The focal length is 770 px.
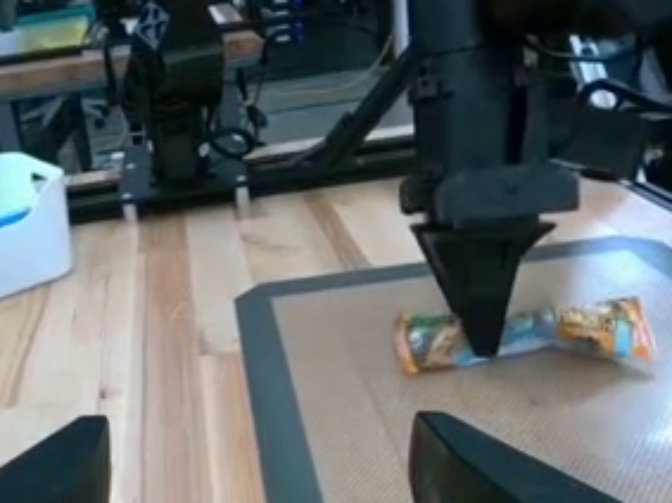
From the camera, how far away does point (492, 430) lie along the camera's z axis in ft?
1.256

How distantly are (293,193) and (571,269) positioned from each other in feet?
0.947

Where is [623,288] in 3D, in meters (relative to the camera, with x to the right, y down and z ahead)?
(0.173, 0.024, 0.512)

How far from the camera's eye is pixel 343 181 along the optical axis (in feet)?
2.487

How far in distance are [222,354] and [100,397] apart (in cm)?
7.8

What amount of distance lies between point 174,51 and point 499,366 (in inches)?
15.71

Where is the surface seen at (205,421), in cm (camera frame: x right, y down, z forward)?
(-6.9, 9.0, 39.9)

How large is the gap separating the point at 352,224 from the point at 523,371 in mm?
258

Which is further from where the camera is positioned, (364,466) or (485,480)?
(364,466)

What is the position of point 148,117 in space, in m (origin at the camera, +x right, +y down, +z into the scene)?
(-0.175, -0.125, 0.708)

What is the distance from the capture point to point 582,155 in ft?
1.415

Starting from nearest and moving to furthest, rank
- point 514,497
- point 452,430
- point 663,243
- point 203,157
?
1. point 514,497
2. point 452,430
3. point 663,243
4. point 203,157

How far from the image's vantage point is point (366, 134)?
757 mm

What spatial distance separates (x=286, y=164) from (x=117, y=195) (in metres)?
0.165

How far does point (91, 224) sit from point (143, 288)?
0.185m

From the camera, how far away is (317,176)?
2.463 ft

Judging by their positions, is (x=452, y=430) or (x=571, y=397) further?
(x=571, y=397)

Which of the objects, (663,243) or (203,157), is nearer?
(663,243)

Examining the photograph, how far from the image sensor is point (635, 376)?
0.419 meters

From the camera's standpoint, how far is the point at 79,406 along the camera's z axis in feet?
1.369

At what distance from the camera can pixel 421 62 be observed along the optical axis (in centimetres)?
41.2

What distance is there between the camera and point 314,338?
476mm

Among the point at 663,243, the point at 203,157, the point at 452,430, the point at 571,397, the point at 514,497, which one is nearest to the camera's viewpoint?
the point at 514,497
